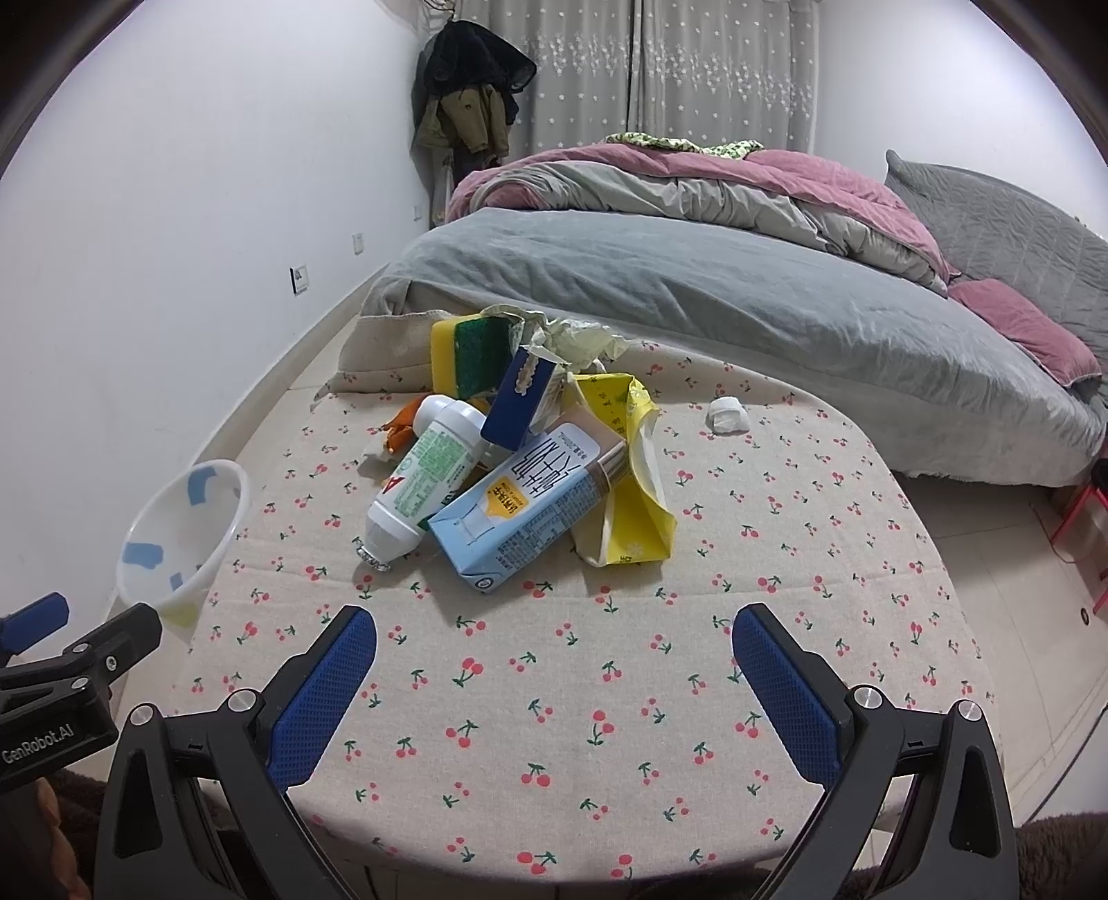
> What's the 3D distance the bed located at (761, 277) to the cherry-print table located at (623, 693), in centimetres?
~53.3 cm
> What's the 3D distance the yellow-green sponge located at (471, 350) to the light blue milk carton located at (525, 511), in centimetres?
~13.9 cm
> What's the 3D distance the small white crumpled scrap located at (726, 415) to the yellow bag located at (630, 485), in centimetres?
~16.9 cm
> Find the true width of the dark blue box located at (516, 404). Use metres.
0.025 m, roughly.
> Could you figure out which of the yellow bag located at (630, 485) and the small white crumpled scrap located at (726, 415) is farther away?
The farther one is the small white crumpled scrap.
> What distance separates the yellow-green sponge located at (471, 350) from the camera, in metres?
About 0.298 m from the camera.
